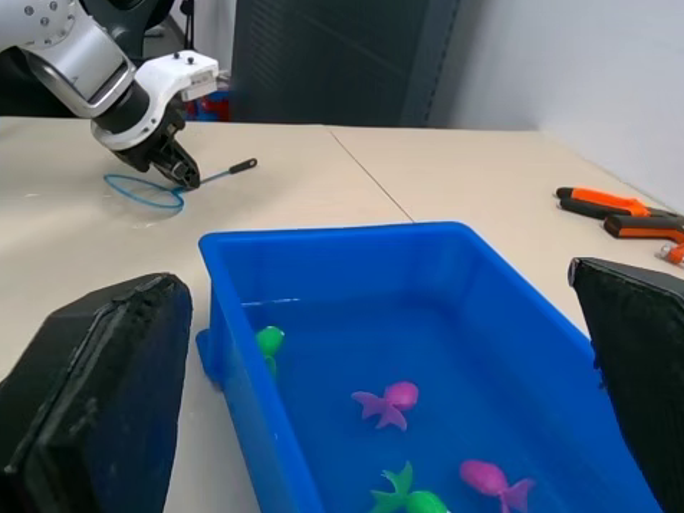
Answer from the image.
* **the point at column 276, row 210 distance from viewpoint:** 54.5 centimetres
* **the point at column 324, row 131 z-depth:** 75.5 centimetres
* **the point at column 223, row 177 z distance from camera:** 58.3 centimetres
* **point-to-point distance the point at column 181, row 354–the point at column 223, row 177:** 50.7 centimetres
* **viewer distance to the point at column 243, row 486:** 28.0 centimetres
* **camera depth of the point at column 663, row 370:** 7.4 centimetres
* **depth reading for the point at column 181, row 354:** 9.5 centimetres
